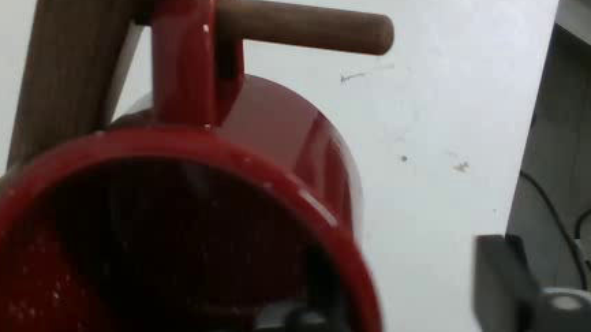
The peg at (302, 23): how long (centimetres)? No need to be exact. -> 4 centimetres
How far into the scene is the red mug at (165, 271), counting from the camera (centimetres)? No need to be exact. -> 25 centimetres
camera to the peg at (302, 23) distance pls
Give it in centimetres. No need to be exact. -> 19 centimetres
Along the viewing direction, how far away is the handle at (195, 44) (centimetres)? No need to be exact. -> 18 centimetres
